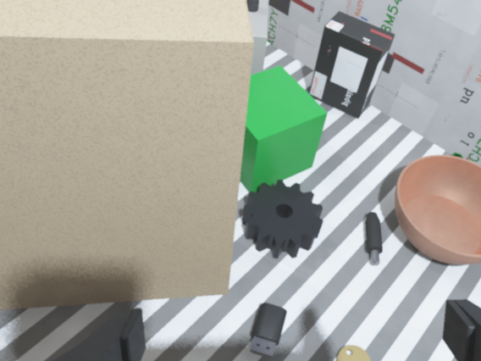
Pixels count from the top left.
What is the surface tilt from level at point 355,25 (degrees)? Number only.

0

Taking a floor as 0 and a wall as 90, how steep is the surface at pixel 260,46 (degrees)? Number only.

90

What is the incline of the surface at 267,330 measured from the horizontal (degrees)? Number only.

0

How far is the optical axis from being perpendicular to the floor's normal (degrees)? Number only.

50

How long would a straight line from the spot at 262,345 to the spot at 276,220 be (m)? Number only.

0.085

